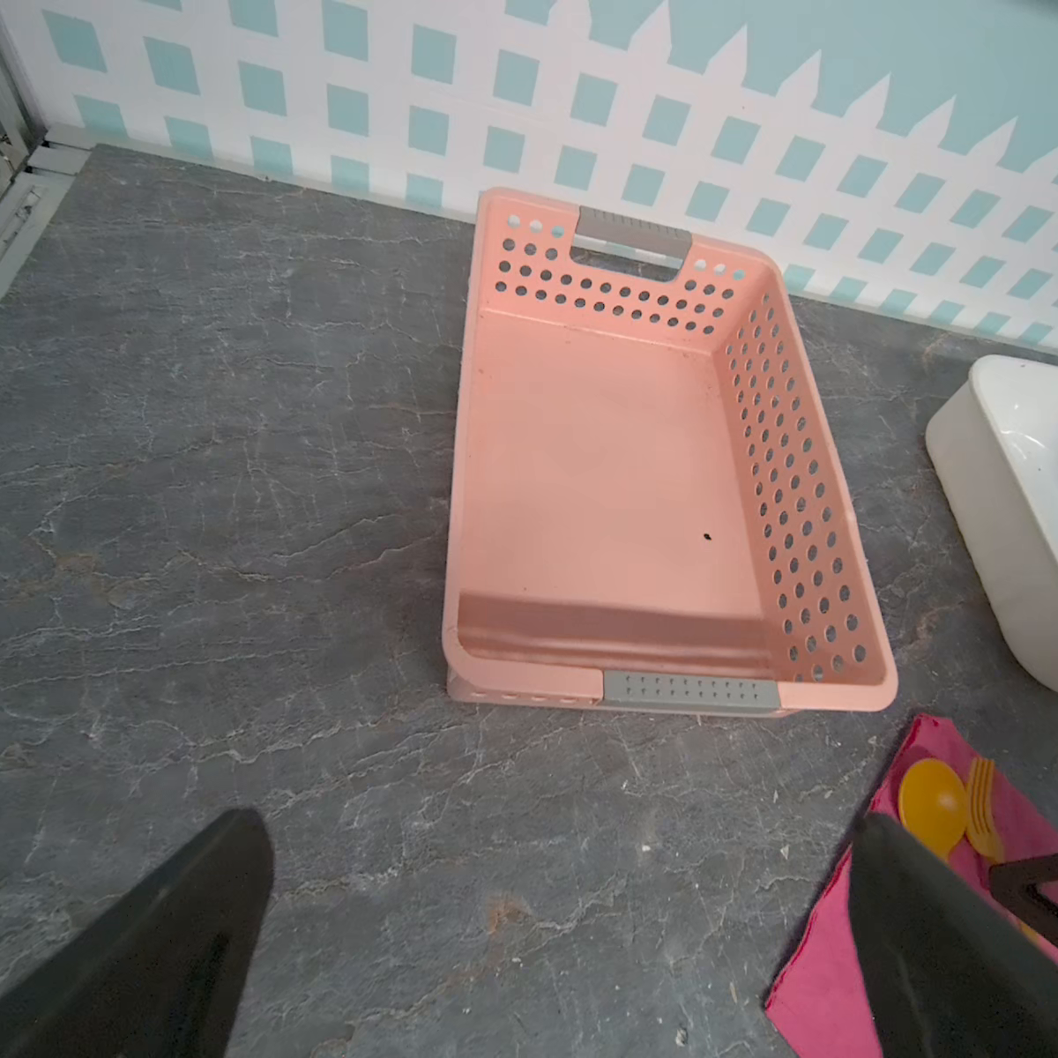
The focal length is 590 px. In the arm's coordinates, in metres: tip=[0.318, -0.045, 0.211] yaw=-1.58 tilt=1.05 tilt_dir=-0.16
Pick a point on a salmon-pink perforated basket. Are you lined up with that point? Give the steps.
Salmon-pink perforated basket: pixel (658, 563)
Where the gripper would land, going straight down: (436, 893)
Offset right in the picture ≈ 0.121 m
Offset up in the picture ≈ 0.163 m
Picture right, in the arm's axes = (cos(yaw), sin(yaw)) = (cos(-1.58), sin(-1.58)) = (-0.009, -1.000)
Picture up, in the arm's axes = (-sin(yaw), cos(yaw)) = (1.000, -0.009)
Move = offset right × picture right + offset up × picture up = 0.121 × (-0.009, -1.000) + 0.163 × (1.000, -0.009) = (0.162, -0.122) m
Target = tip + move = (0.318, -0.045) + (0.162, -0.122) = (0.480, -0.167) m
Distance to move = √(0.162² + (-0.122)²) = 0.203 m
Lined up (within 0.02 m)? 0.203 ≥ 0.02, so no
